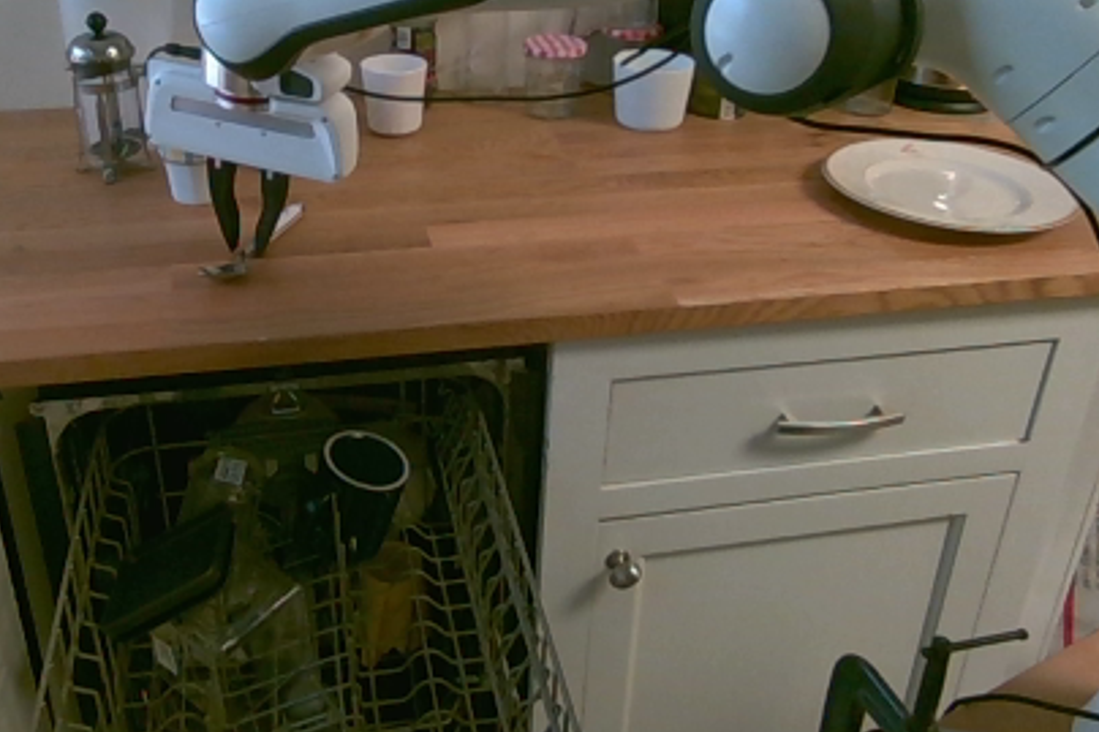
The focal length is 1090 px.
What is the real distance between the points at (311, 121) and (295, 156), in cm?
4.0
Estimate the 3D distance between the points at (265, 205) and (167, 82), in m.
0.142
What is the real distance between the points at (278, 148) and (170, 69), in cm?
12.2
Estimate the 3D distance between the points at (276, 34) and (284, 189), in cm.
25.1
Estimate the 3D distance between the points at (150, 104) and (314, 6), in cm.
29.9
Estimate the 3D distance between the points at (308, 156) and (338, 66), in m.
0.084
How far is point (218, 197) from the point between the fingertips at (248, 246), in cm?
5.9
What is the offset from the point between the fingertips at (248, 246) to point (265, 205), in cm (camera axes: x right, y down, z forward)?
2.2, -3.9, -4.0
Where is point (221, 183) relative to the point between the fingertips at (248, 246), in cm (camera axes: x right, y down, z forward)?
-2.0, -5.9, -3.4
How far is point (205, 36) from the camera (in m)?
0.805
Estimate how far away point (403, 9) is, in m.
0.732
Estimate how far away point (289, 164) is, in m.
0.975
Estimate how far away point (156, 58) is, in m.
0.994
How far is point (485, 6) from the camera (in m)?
0.731
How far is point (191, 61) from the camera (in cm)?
98.3
